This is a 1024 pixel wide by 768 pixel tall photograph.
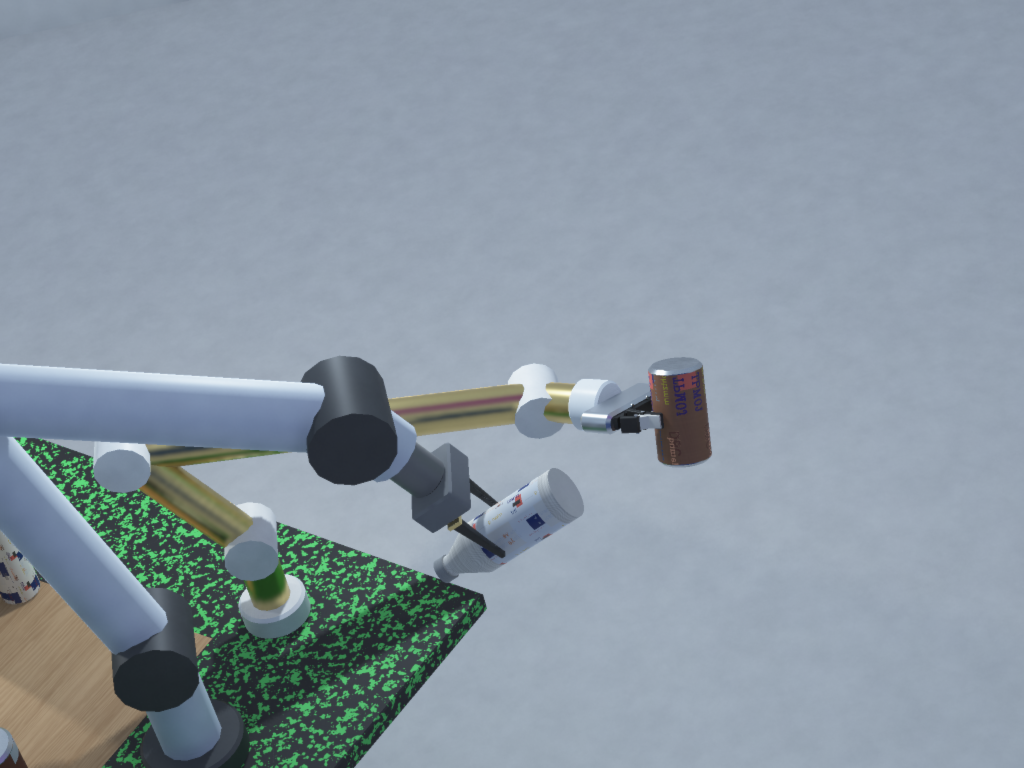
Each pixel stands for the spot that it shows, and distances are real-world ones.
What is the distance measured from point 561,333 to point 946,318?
2.486 feet

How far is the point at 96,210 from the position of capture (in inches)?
190.91

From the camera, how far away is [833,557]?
138.37 inches

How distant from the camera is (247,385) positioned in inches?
84.90

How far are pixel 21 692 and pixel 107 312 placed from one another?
200.1cm

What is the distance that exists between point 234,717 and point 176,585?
30.6cm

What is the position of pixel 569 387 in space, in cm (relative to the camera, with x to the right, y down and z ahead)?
(7.2, 0.4, 258.1)

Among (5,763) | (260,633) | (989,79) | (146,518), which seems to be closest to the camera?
(5,763)

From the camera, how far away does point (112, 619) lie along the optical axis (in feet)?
7.412

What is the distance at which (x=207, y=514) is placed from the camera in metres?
2.476

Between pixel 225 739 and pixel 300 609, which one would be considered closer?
pixel 225 739

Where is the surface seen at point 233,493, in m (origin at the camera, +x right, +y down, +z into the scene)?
(-0.533, 0.210, 3.949)

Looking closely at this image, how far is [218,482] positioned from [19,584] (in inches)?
50.33

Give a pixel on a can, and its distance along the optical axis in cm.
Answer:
(680,411), 246.6 cm

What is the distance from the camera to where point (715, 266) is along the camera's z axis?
4.219m

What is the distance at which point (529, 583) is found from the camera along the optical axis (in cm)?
360.6

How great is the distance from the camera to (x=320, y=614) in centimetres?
260.9

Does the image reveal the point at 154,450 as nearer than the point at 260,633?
Yes
